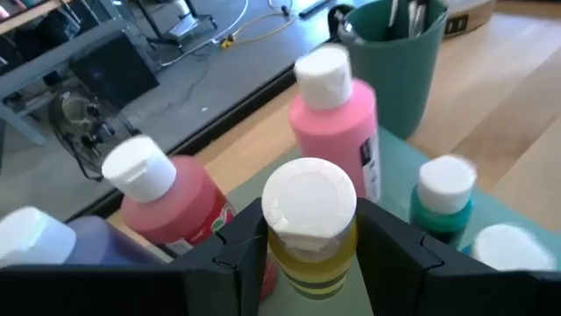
Distance of the white cap near (138, 169) from the lens (cm)? No need to be exact. 13
is the white cap near (138, 169) over 2 cm wide yep
